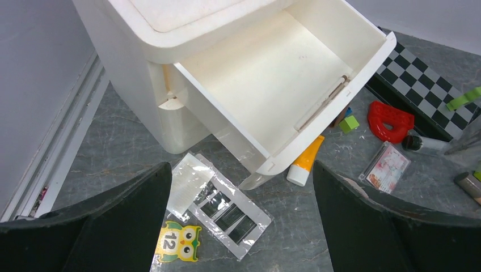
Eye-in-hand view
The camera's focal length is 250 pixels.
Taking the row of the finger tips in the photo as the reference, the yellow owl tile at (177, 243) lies below it.
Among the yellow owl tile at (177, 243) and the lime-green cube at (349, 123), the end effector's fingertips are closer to the yellow owl tile.
